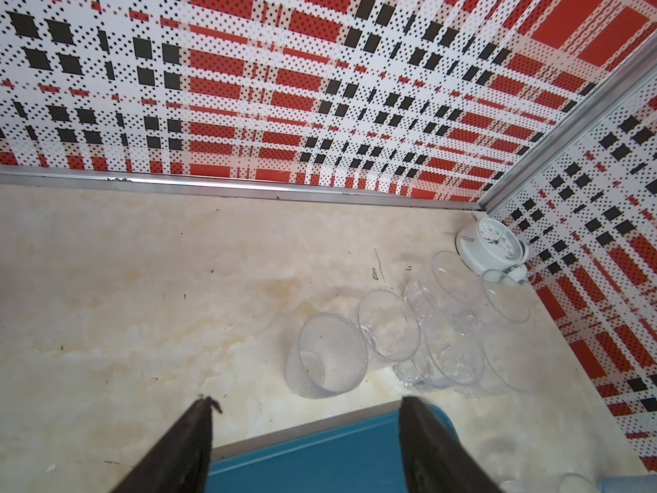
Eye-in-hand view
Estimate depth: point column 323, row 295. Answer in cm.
44.7 centimeters from the camera.
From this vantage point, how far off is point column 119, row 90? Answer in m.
Looks like 0.362 meters.
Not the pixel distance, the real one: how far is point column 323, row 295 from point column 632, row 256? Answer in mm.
Approximately 570 millimeters.
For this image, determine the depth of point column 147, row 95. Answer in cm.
I'd estimate 37.8 centimeters.
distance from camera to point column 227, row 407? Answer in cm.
Somewhere near 31.9 centimeters.
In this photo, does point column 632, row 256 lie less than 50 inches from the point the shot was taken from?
Yep.
